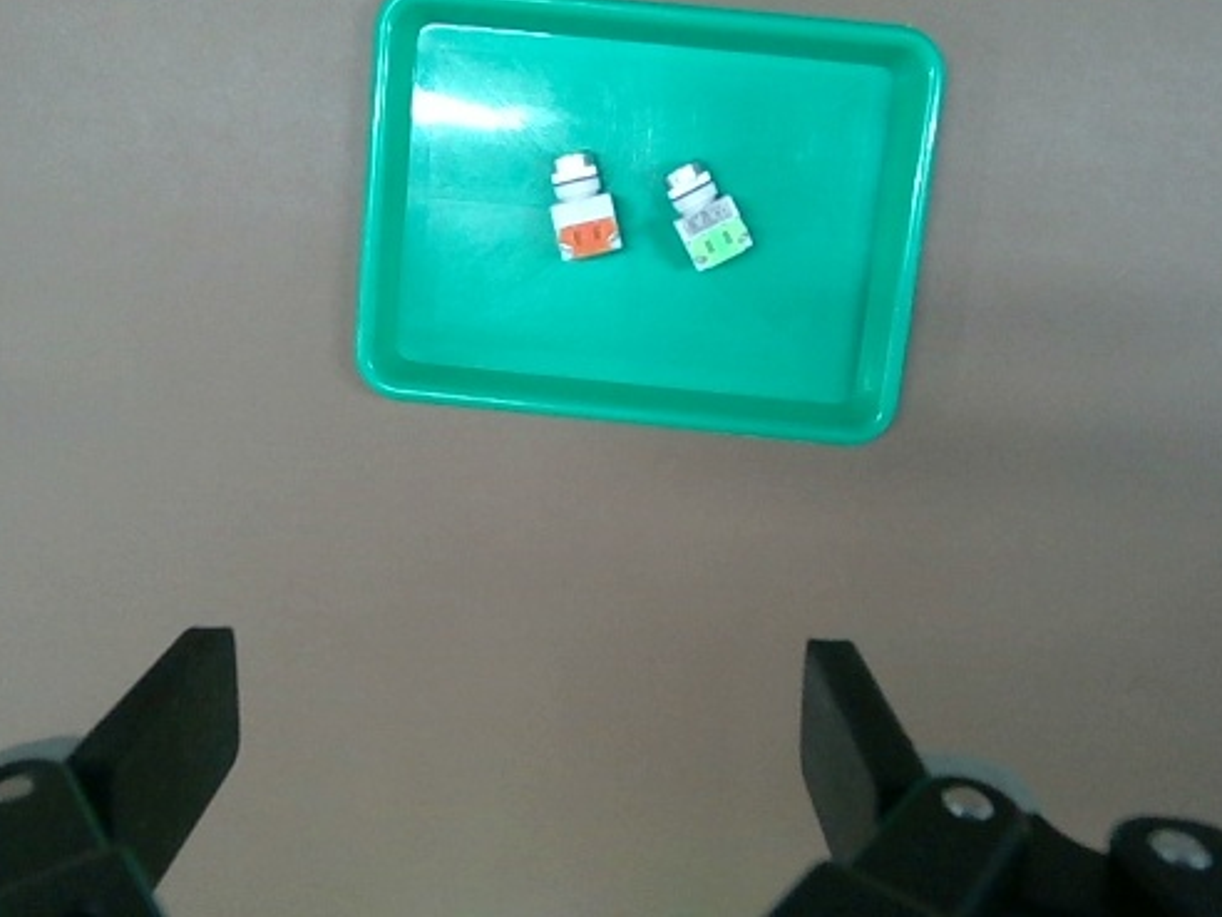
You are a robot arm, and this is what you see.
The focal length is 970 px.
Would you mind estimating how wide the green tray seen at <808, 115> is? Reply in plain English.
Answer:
335 millimetres, roughly.
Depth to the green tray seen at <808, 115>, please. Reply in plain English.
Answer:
592 millimetres, roughly.
